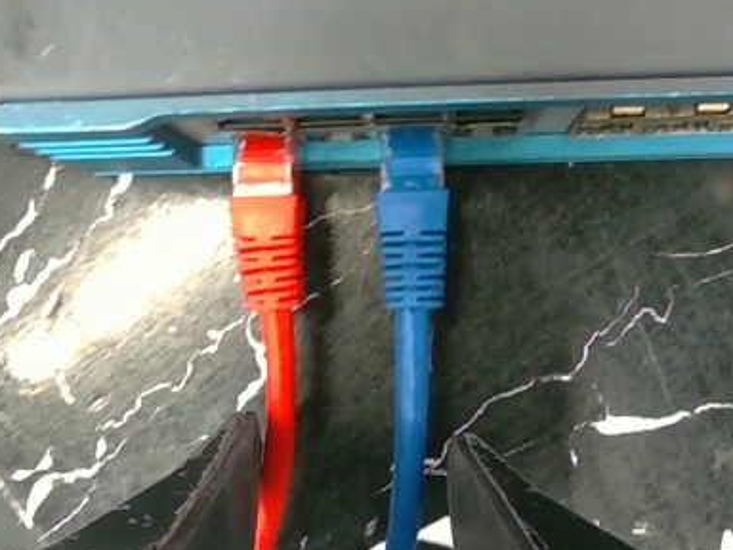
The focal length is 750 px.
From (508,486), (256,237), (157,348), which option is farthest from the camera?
(157,348)

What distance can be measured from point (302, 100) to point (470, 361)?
2.66 inches

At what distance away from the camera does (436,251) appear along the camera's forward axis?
0.457 ft

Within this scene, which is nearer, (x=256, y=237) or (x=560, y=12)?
(x=560, y=12)

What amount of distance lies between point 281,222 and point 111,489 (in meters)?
0.07

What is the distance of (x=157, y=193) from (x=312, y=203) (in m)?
0.03

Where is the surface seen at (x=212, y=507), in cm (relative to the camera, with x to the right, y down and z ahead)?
(-2.1, 3.2, 10.0)

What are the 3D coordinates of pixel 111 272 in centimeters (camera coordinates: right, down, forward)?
(-5.6, 0.0, 16.5)

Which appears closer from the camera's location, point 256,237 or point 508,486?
point 508,486

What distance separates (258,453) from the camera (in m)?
0.15

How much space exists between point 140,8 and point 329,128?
0.04 m

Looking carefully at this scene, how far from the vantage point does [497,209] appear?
6.23 inches

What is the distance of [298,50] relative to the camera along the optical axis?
0.12m

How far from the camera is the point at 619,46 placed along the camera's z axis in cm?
11.5

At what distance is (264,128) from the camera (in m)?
0.14

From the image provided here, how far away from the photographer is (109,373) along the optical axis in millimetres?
164

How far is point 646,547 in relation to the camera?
0.15m

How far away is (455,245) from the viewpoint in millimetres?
159

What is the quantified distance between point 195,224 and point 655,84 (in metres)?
0.10

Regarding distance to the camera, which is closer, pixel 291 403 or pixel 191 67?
pixel 191 67

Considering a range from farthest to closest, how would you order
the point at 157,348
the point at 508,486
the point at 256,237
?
the point at 157,348 > the point at 256,237 > the point at 508,486

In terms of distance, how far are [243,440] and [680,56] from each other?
9.5 centimetres

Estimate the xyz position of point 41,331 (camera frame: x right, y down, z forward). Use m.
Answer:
(-0.073, 0.013, 0.166)
